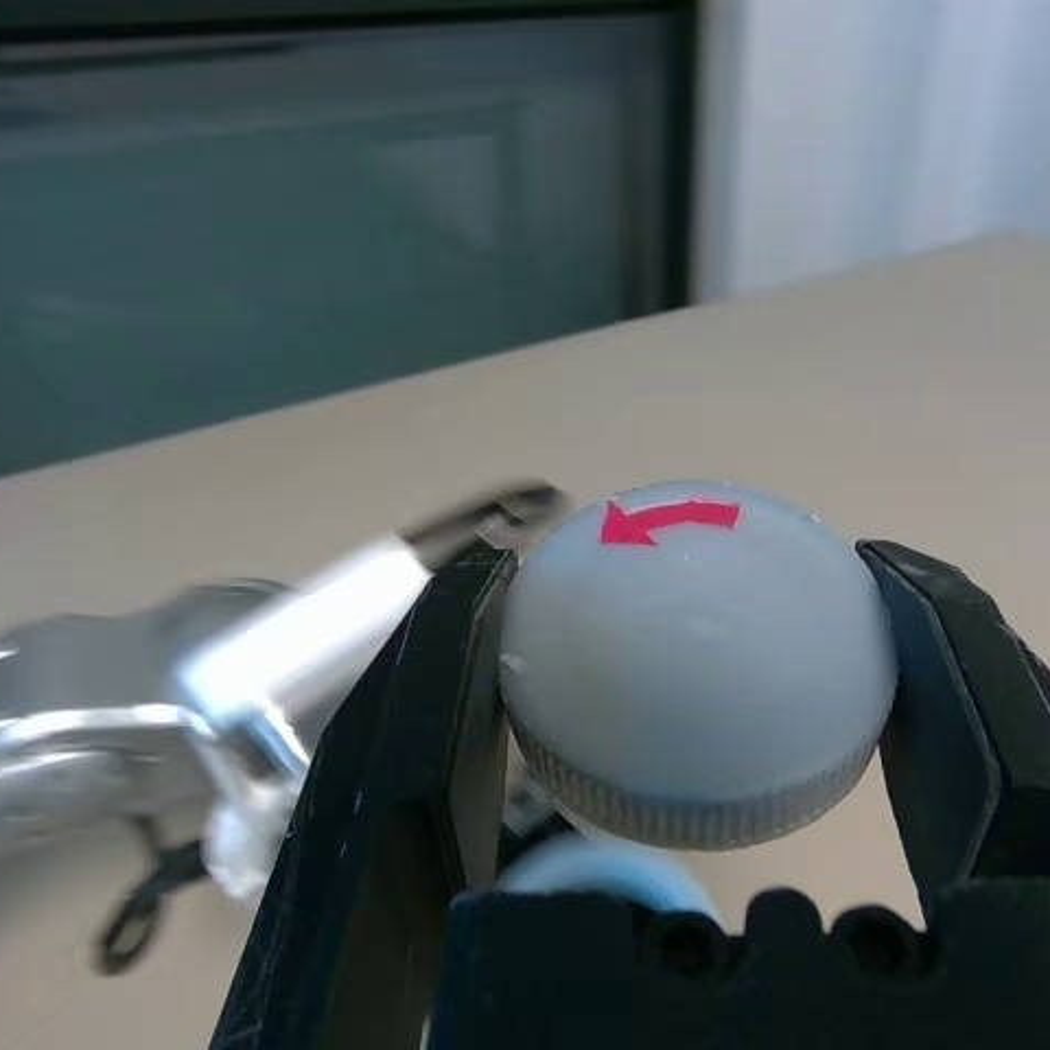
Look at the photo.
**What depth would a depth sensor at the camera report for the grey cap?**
4.0 inches

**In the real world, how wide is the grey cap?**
1.9 inches

